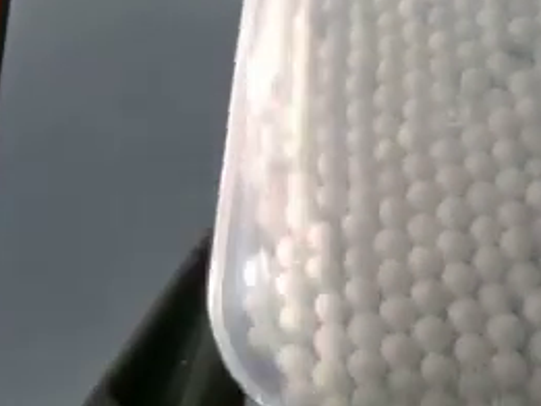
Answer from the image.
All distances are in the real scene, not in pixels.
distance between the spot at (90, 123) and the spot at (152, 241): 4.5 cm
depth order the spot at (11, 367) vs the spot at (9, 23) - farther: the spot at (9, 23)
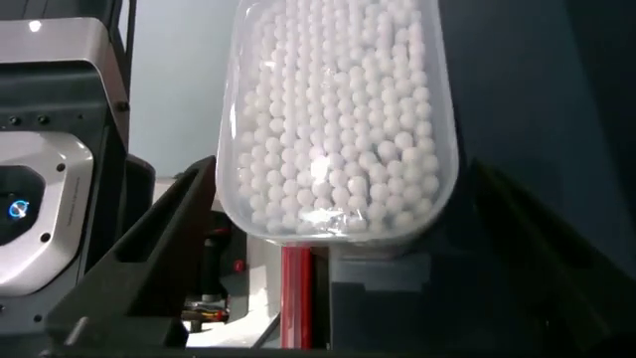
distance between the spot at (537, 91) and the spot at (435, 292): 11.1 cm
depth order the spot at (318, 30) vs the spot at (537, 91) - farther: the spot at (537, 91)
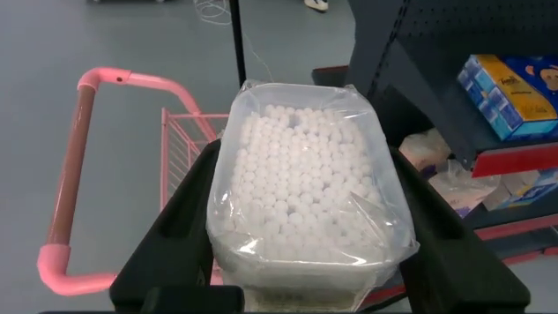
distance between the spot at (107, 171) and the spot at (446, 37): 148.5 cm
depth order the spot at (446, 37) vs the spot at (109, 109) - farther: the spot at (109, 109)
